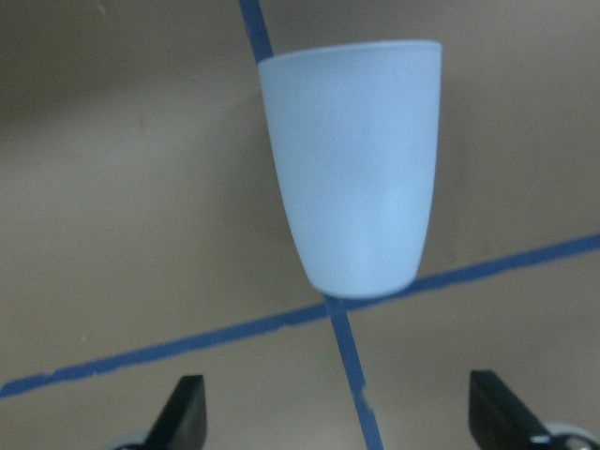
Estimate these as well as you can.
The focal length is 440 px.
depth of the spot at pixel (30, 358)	246mm.
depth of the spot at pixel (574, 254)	248mm.
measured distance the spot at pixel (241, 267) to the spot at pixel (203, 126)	79mm.
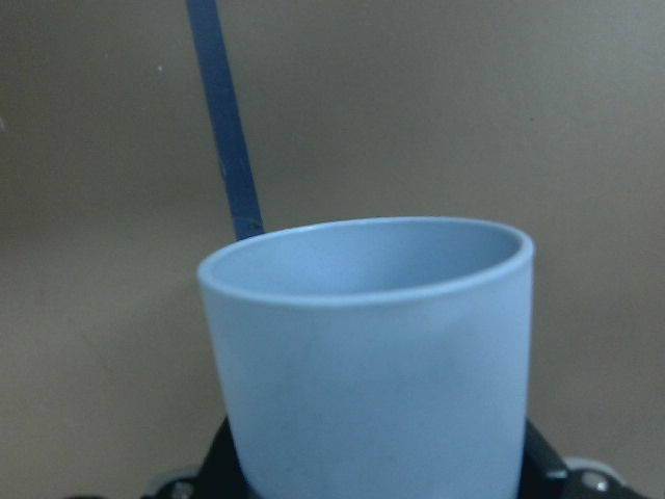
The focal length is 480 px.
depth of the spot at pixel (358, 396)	95mm.
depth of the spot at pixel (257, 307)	106mm.
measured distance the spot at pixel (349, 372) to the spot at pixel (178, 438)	100mm.
